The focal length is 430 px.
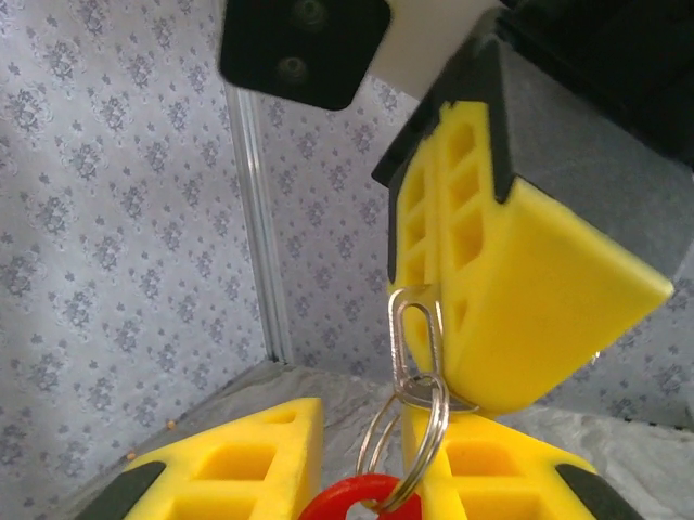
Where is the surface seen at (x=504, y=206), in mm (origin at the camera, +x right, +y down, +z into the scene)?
(26, -9, 71)

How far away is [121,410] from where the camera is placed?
0.634 meters

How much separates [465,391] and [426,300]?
0.76 inches

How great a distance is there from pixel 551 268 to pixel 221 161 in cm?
80.9

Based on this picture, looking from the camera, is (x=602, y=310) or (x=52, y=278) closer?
(x=602, y=310)

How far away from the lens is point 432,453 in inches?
2.55

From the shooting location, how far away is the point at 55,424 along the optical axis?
552 millimetres

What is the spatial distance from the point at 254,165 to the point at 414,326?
0.804 m

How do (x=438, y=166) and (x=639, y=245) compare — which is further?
(x=438, y=166)

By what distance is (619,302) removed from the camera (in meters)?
0.072

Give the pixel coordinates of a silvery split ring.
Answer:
(432, 428)

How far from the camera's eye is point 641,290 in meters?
0.071

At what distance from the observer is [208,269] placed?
78.4 cm

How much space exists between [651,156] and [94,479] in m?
0.728

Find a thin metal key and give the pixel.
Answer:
(397, 336)

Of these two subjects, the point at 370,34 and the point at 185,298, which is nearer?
the point at 370,34

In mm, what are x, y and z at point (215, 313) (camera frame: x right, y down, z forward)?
(-258, 100, 800)

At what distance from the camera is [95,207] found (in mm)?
596

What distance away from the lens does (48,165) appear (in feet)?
1.775
